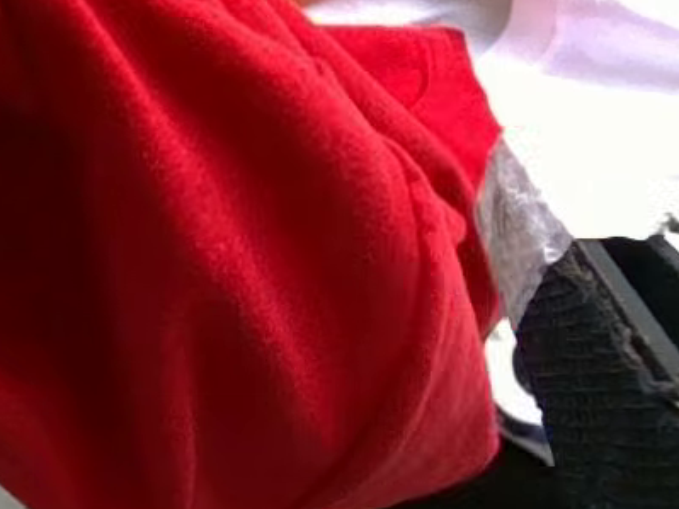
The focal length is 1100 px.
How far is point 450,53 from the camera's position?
0.509 meters

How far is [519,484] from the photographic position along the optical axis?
0.457 m

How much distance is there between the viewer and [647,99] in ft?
1.604

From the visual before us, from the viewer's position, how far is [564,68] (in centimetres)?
51.3

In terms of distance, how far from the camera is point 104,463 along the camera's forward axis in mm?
159
